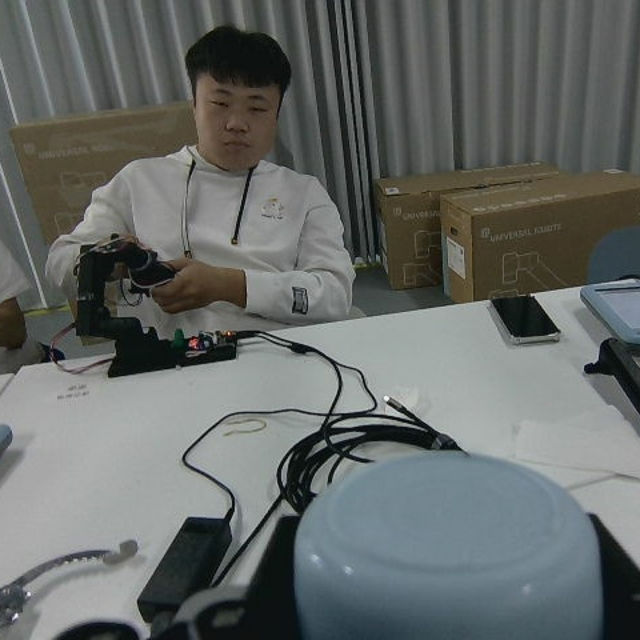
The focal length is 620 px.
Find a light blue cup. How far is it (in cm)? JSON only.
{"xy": [439, 546], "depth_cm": 10.9}
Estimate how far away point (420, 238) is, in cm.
288.6
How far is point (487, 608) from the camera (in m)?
0.098
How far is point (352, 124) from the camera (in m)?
2.976
